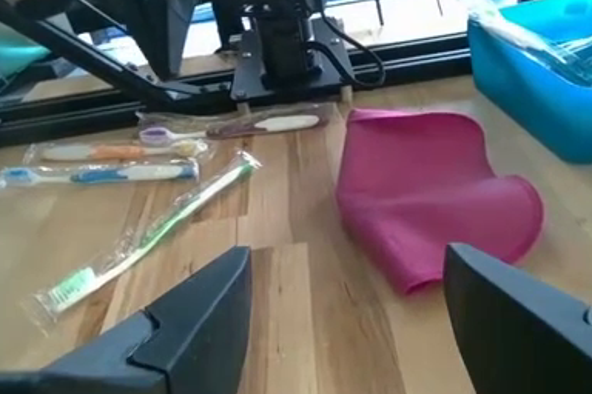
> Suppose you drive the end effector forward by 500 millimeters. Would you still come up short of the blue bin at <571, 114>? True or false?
False.
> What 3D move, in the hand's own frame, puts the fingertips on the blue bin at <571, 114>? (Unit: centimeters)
17.4 centimeters to the right, 2.7 centimeters down, 25.1 centimeters forward.
